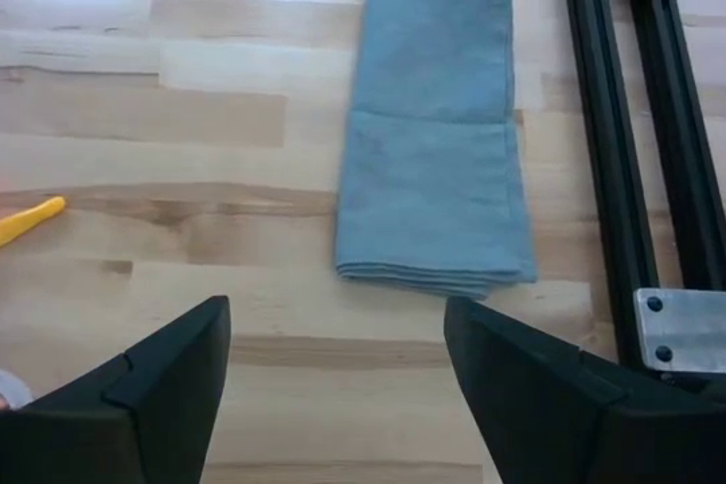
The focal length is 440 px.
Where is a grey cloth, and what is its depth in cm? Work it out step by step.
Position in the image: (434, 233)
Edge pixels: (346, 149), (515, 149)
Size in the image = 515 - 346 = 169 px
Actual size ~ 12.0 cm
Distance = focal length * actual size / size in the image = 440 * 12.0 / 169 = 31.2 cm
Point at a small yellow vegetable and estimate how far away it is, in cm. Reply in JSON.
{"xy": [2, 233], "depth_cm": 28.6}
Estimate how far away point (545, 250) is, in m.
0.305
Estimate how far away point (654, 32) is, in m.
0.338
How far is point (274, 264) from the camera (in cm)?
29.6
